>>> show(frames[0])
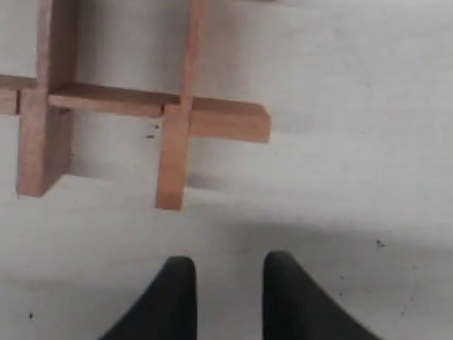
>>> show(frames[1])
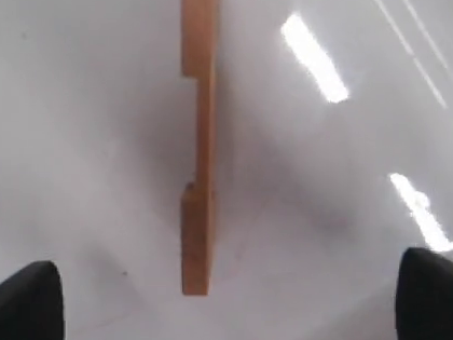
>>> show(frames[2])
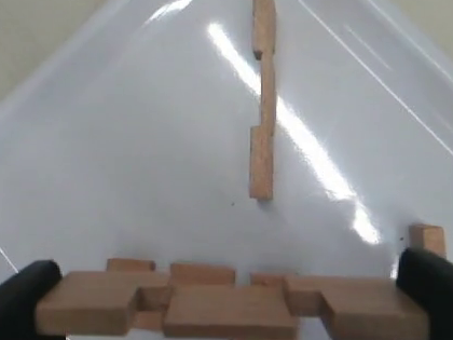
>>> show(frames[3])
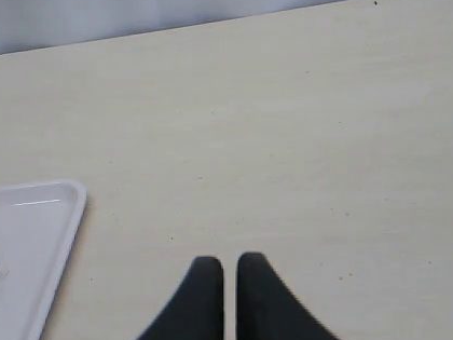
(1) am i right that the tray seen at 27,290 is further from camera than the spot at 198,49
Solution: No
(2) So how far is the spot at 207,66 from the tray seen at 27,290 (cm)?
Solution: Just about 31.7 centimeters.
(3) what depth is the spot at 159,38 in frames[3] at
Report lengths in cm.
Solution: Estimated at 66.5 centimeters.
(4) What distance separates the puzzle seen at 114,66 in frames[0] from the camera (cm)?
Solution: That's 14.2 centimeters.
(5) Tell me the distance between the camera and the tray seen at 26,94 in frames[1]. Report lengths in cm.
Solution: Around 13.7 centimeters.
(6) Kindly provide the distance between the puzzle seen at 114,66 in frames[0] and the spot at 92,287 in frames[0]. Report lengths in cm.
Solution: That's roughly 6.5 centimeters.
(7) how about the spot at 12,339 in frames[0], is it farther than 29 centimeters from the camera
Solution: No
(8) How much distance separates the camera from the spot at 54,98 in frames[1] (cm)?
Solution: Roughly 13.8 centimeters.
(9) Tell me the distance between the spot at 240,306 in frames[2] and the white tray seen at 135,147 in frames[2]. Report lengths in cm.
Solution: 11.6 centimeters
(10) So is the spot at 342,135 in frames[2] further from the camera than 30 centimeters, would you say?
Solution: No
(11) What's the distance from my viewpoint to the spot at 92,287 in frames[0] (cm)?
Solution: It's roughly 15.5 centimeters from the lens.
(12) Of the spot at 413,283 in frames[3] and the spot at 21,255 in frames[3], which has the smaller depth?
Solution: Should be the spot at 413,283 in frames[3].
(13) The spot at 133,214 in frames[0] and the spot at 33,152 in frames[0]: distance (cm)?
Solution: My estimate is 3.8 centimeters.
